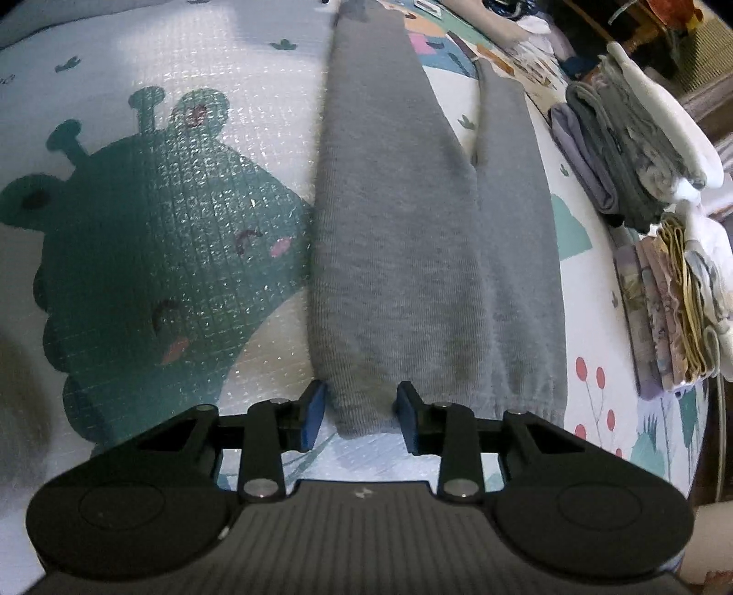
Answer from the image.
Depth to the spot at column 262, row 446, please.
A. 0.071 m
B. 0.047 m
A

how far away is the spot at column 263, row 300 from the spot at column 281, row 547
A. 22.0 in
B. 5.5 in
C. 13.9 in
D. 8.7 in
B

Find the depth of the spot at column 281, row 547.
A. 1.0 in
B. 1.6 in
B

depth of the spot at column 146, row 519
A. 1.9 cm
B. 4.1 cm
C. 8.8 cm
B

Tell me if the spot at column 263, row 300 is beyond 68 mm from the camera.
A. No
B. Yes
B

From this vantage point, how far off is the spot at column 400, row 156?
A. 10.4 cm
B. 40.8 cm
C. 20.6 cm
C

